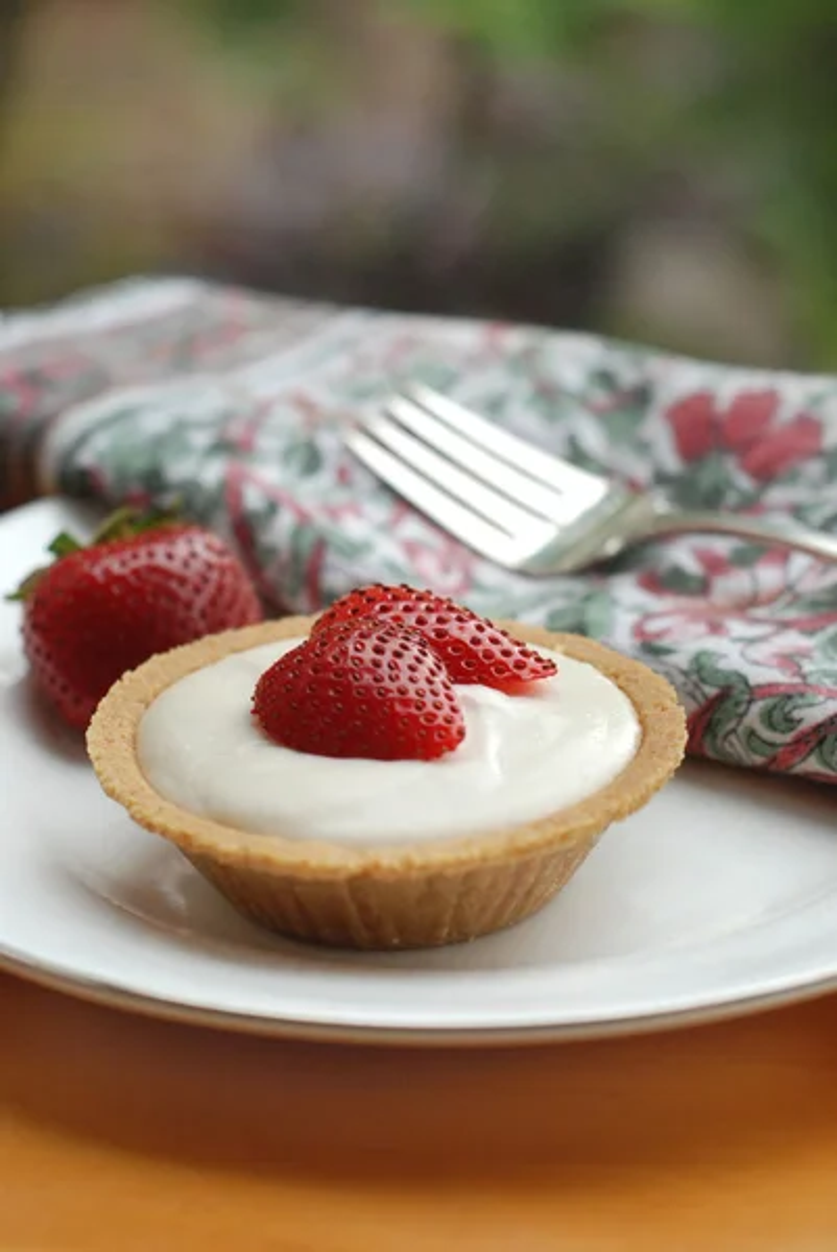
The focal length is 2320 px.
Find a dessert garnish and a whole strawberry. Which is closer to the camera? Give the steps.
Dessert garnish: at (447, 635), depth: about 32.6 cm
Whole strawberry: at (126, 606), depth: about 37.5 cm
Depths: 32.6 < 37.5
Answer: dessert garnish
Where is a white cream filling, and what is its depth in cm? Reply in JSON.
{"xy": [385, 793], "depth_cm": 30.1}
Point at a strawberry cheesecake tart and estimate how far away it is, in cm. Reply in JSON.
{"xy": [385, 766], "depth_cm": 30.5}
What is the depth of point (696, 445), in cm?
45.2
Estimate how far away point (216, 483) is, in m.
0.428
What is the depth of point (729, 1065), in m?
0.296
